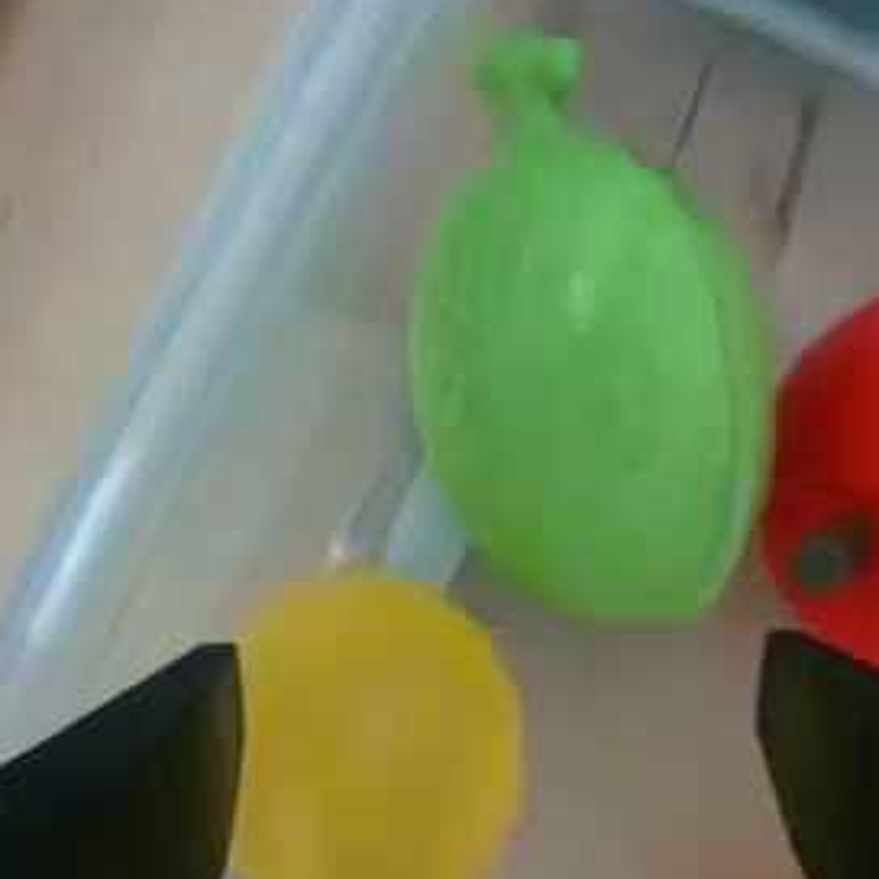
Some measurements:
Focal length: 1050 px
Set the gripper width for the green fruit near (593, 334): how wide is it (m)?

The breadth of the green fruit near (593, 334) is about 0.046 meters.

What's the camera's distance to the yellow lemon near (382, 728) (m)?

Along the camera's viewing axis, the yellow lemon near (382, 728) is 0.128 meters out.

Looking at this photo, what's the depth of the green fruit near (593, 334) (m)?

The distance from the camera to the green fruit near (593, 334) comes out to 0.128 meters.

